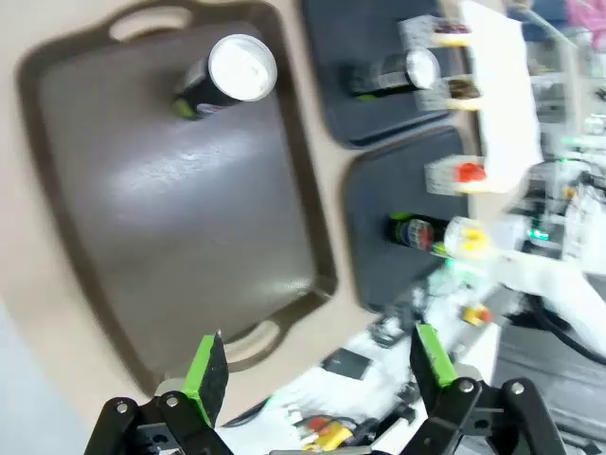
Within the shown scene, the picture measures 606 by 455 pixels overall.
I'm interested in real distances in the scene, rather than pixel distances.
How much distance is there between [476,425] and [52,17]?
424mm

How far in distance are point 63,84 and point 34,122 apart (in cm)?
4.6

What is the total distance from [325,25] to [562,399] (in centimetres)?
309.9

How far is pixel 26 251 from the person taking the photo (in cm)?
25.3

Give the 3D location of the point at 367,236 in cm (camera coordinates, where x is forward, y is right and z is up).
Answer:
(51.0, 9.8, -0.6)

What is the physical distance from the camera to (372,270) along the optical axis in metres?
0.532

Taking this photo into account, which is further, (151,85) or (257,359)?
(257,359)

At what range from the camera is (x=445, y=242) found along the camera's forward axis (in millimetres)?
442

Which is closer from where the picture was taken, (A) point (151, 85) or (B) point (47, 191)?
(B) point (47, 191)

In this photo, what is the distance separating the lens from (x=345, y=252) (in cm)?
49.5

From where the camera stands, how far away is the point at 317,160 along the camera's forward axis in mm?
434

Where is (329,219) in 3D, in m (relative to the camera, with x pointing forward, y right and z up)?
(0.461, 0.035, 0.017)

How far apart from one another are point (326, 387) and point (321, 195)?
51.7 cm

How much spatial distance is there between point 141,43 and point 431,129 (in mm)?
486

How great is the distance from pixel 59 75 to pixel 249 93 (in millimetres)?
196

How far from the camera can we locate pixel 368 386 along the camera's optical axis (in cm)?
84.6

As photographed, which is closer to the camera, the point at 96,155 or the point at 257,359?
the point at 96,155

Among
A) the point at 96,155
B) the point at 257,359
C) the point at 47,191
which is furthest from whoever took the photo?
the point at 257,359

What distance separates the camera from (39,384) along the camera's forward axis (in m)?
0.266

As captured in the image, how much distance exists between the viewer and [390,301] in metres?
0.578

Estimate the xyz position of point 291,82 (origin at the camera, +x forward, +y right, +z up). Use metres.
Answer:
(0.367, -0.013, 0.170)

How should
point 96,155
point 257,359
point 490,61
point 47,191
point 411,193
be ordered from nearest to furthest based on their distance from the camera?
point 47,191
point 96,155
point 257,359
point 411,193
point 490,61

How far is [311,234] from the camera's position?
444 mm
